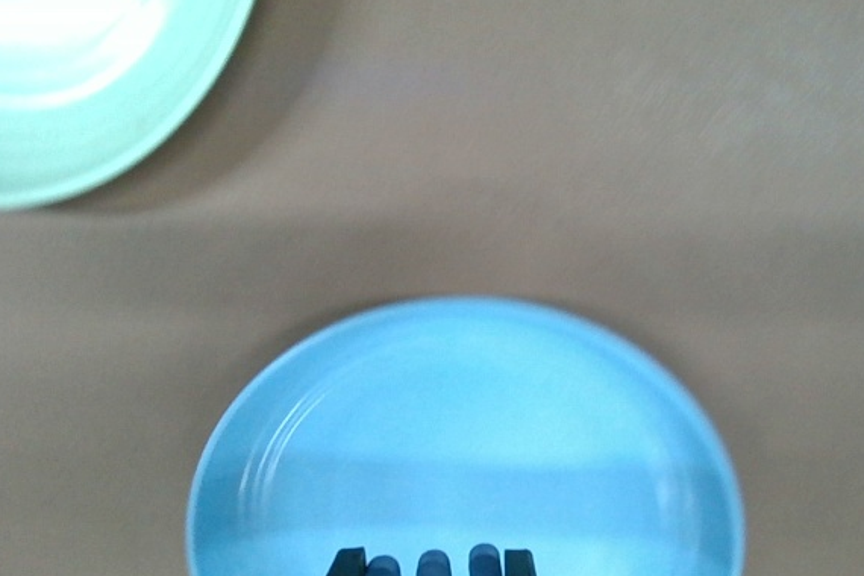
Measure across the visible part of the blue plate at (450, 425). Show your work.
Real span ~ 19.0 cm
Edges: (197, 472), (732, 472)
Span in pixels = 732 - 197 = 535 px
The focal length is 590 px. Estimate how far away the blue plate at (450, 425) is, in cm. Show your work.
Distance = focal length * real span / span in pixels = 590 * 19.0 / 535 = 21.0 cm
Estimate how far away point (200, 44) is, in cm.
17.3
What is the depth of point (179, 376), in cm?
22.1
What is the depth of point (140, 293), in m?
0.212
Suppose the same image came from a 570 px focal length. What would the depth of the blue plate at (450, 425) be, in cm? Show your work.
Distance = focal length * real span / span in pixels = 570 * 19.0 / 535 = 20.2 cm
